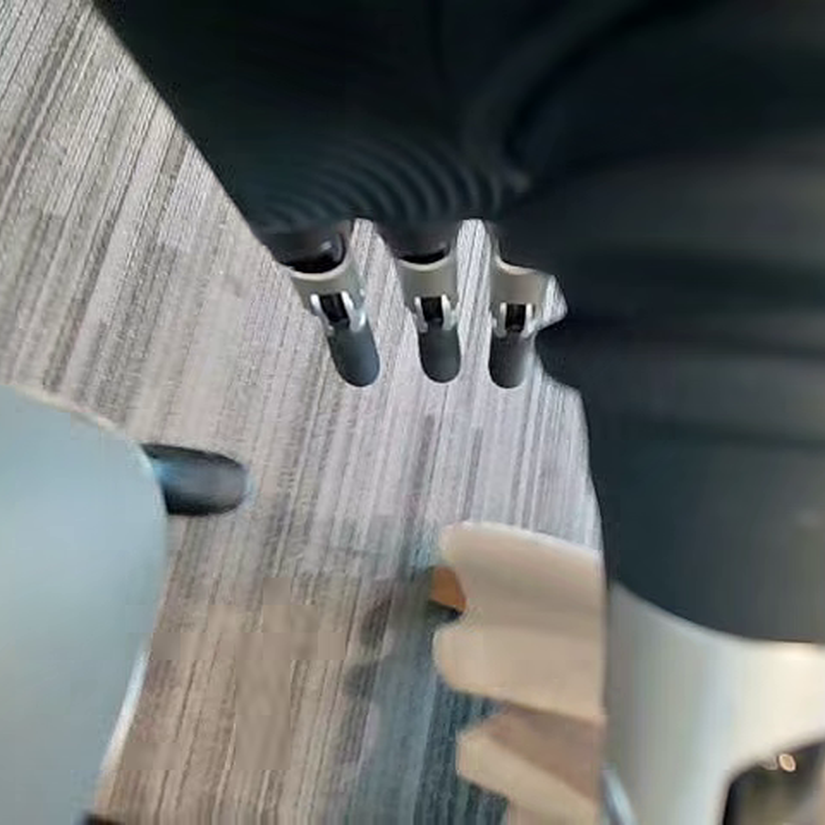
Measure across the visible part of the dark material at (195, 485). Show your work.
Physical span ≈ 6.3 cm
Edges: (195, 451), (195, 514)
Apparent span = 514 - 451 = 63 px
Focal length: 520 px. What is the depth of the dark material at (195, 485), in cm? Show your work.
Depth = focal length · physical span / apparent span = 520 · 6.3 / 63 = 52.0 cm
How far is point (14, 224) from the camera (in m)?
0.486
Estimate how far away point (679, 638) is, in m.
0.070
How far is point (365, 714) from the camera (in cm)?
58.6
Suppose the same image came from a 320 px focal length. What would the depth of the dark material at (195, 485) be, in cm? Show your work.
Depth = focal length · physical span / apparent span = 320 · 6.3 / 63 = 32.0 cm
